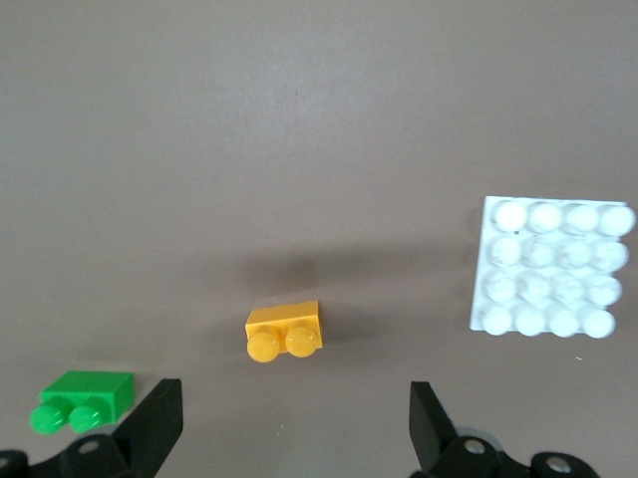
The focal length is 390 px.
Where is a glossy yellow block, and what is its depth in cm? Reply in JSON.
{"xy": [289, 328], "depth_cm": 32.5}
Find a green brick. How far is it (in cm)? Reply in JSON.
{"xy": [87, 400], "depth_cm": 32.8}
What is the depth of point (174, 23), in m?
0.313
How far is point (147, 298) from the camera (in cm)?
35.6
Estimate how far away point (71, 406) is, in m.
0.330
